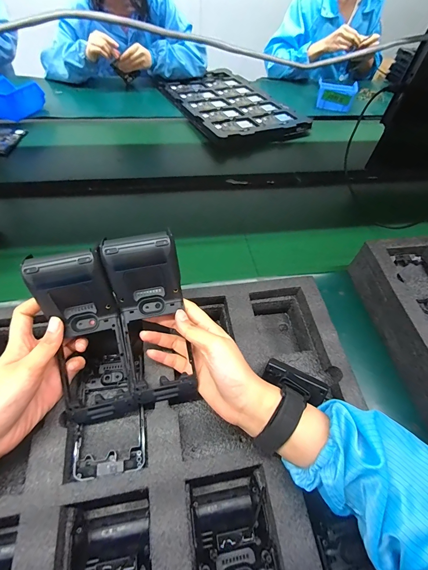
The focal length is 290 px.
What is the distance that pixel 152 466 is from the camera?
29.5 centimetres

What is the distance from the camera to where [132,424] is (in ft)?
1.101

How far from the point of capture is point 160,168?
0.910 meters

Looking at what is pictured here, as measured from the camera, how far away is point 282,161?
0.913 m

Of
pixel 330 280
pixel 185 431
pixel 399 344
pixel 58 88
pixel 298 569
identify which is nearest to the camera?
pixel 298 569

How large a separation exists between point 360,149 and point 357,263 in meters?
0.462

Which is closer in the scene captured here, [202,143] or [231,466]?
[231,466]

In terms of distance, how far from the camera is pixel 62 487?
27.9 centimetres

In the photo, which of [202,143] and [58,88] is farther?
[58,88]

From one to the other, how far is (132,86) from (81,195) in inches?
24.89

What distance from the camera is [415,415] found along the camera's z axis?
0.420 m

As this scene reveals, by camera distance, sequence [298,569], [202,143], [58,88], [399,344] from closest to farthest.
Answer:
[298,569], [399,344], [202,143], [58,88]

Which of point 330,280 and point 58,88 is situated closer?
point 330,280

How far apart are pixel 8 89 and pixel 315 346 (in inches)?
40.02

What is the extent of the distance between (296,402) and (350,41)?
1.259 metres

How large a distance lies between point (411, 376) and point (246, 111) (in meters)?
0.868

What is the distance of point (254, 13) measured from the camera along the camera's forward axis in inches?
71.74

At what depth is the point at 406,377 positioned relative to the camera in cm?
43.5

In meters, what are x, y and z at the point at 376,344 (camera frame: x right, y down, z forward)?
(0.267, 0.098, 0.482)

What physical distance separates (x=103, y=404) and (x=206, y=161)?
29.10 inches

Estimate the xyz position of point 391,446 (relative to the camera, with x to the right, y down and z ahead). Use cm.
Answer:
(16.3, 14.9, 26.9)

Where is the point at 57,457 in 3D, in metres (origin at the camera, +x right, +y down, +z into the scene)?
(-0.157, 0.173, 0.293)

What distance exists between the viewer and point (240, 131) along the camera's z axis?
0.819 meters
